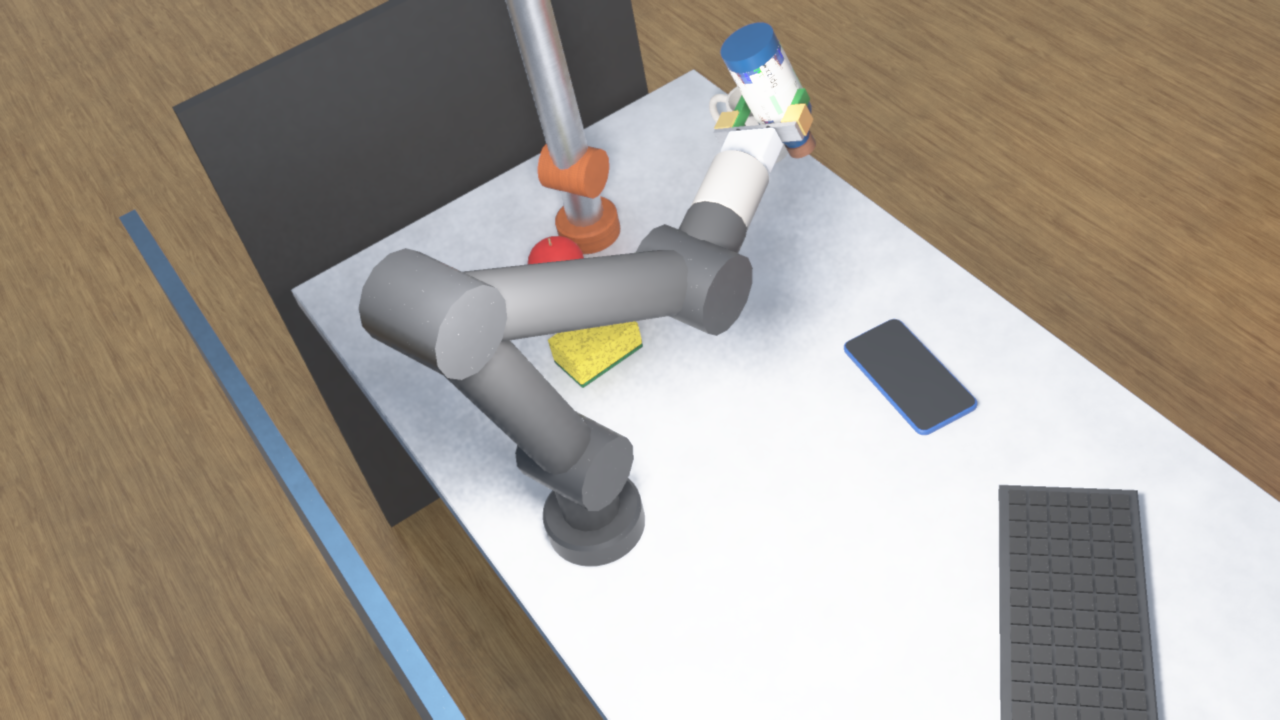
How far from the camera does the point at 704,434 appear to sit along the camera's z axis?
1441mm

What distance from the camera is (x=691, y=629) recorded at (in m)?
1.28

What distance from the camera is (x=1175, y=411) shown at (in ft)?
7.31

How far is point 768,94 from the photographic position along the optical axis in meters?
1.30

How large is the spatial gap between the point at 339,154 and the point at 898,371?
0.84 metres

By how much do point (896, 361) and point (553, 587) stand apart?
444 millimetres

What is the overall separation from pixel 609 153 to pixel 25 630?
1361 millimetres

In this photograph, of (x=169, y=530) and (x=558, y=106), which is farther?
(x=169, y=530)

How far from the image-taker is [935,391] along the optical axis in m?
1.42

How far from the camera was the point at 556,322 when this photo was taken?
43.19 inches

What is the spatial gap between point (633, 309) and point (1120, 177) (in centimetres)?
176.9

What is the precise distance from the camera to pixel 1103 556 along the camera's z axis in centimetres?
124.7

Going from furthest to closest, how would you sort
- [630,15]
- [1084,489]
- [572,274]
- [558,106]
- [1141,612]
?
[630,15] → [558,106] → [1084,489] → [1141,612] → [572,274]

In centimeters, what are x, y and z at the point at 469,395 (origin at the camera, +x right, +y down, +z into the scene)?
(-14.2, 2.9, 111.4)

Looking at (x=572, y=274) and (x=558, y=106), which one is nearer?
(x=572, y=274)

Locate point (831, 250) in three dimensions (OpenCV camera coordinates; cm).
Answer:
(22.8, -13.0, 159.5)

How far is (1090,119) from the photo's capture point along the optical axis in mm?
2739
